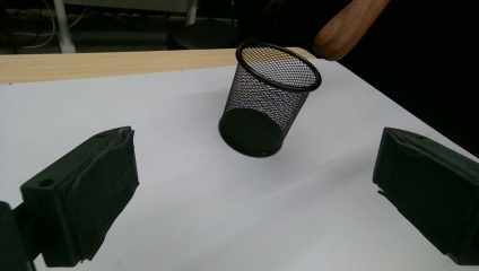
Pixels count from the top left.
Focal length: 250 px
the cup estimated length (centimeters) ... 12.7
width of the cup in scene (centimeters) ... 7.5
